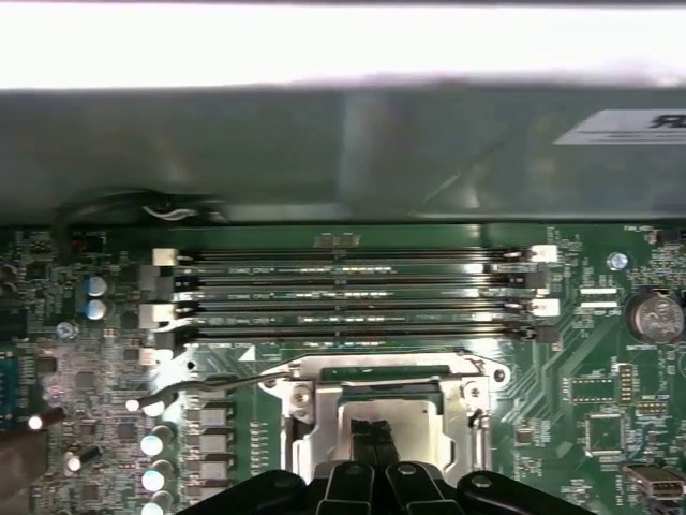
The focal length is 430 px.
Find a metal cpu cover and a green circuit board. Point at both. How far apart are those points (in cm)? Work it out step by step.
Metal cpu cover: at (444, 408), depth ≈ 16.7 cm
Green circuit board: at (592, 402), depth ≈ 17.6 cm
Difference in the image plane ≈ 6.5 cm
Depth difference = 17.6 - 16.7 = 0.9 cm
Total distance = √(difference in the image plane² + depth difference²) = √(6.5² + 0.9²) = 6.6 cm
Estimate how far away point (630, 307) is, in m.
0.176
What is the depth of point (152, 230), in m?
0.173
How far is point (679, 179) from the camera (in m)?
0.109
